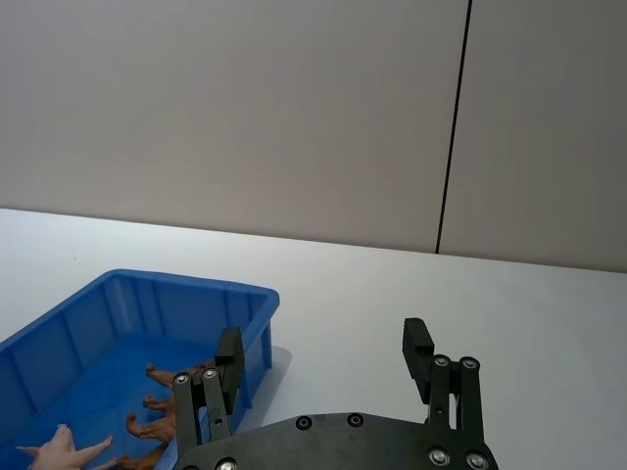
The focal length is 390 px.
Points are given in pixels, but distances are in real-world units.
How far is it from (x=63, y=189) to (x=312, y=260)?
19.10 inches

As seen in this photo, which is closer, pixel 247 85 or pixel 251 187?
pixel 247 85

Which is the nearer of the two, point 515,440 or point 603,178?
point 515,440

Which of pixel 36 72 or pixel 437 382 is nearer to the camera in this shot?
pixel 437 382

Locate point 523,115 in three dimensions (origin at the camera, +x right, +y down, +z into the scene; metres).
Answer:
(0.253, -0.145, 0.459)

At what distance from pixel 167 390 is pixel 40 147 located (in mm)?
555

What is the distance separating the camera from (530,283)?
481mm

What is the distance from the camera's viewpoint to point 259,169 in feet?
1.91

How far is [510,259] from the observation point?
1.759ft

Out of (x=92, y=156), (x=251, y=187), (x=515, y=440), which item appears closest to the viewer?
(x=515, y=440)

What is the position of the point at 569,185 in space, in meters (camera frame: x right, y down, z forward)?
(0.319, -0.062, 0.474)

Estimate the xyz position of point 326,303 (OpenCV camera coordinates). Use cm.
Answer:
(1.7, 7.9, 45.2)

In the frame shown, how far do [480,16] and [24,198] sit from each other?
2.646ft

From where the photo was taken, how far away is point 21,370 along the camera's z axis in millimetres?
287

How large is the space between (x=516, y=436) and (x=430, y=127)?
1.168ft

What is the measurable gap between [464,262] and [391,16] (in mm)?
329

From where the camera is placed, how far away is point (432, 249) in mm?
562

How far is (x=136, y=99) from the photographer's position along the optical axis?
579 millimetres

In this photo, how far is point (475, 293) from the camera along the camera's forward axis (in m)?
0.46

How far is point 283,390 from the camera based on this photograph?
336 mm

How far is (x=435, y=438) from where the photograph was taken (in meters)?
0.10

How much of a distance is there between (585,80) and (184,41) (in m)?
0.50

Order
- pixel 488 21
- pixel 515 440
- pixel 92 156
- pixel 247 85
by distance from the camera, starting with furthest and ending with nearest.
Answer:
1. pixel 92 156
2. pixel 247 85
3. pixel 488 21
4. pixel 515 440
